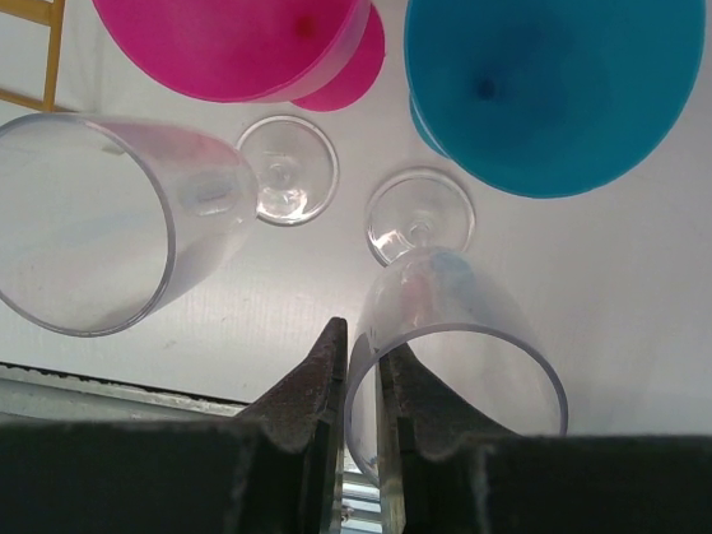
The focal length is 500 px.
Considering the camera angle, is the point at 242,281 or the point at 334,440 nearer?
the point at 334,440

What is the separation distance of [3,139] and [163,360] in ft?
0.898

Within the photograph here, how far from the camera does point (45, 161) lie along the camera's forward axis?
4.73 inches

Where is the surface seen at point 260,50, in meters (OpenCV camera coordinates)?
(-0.043, -0.097, 0.223)

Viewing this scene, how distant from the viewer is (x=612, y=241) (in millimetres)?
308

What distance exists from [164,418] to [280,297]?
13.5cm

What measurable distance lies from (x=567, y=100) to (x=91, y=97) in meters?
0.287

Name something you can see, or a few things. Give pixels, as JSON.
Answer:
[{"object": "clear wine glass", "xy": [466, 335]}]

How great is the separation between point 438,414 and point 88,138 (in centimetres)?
10.1

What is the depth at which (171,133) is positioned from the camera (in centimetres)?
13.7

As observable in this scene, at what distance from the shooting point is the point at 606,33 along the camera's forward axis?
16.6 cm

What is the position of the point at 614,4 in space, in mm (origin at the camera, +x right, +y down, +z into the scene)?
(83, -84, 156)

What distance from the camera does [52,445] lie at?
3.3 centimetres

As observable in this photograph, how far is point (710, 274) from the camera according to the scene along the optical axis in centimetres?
30.6

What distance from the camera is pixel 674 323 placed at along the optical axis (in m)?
0.316

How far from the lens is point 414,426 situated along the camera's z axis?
7.4 cm

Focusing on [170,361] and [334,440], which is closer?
[334,440]

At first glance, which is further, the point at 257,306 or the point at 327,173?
the point at 257,306
